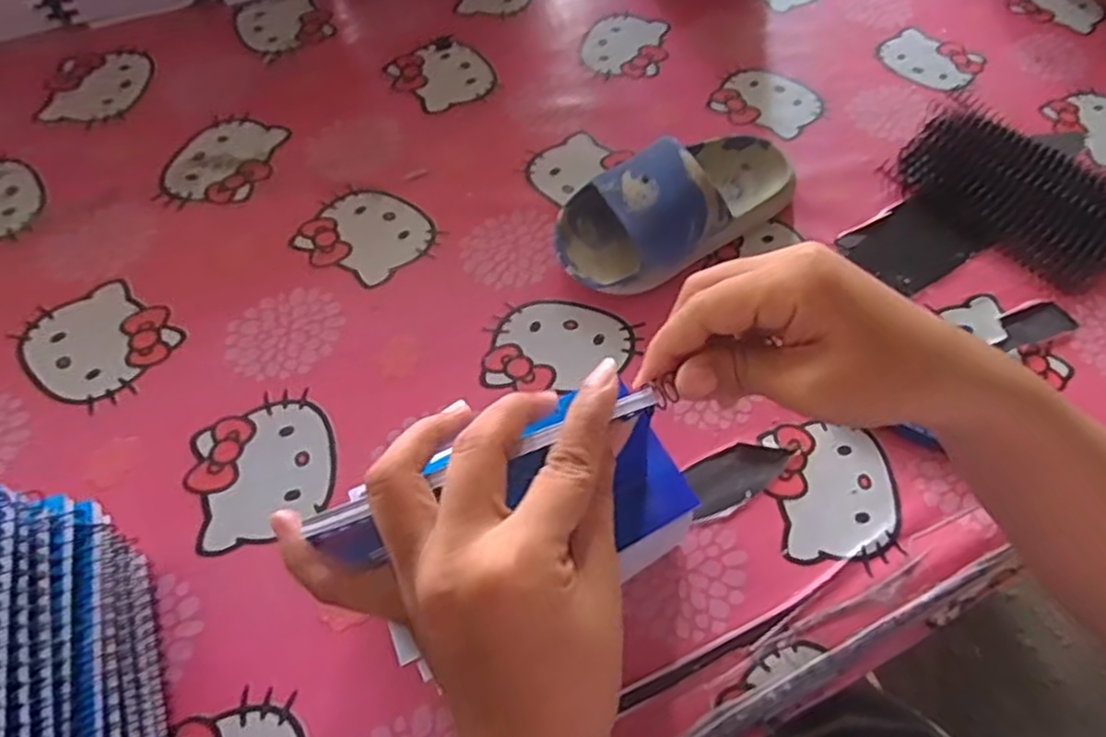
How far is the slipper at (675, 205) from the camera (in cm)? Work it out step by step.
Edge pixels: (564, 271), (775, 144)
Physical size across the view ≈ 16.1 cm
Size in the image = sqrt((775 - 564)^2 + (271 - 144)^2) = 246 px
Focal length ≈ 720 px
Distance = focal length * physical size / size in the image = 720 * 16.1 / 246 = 47.1 cm
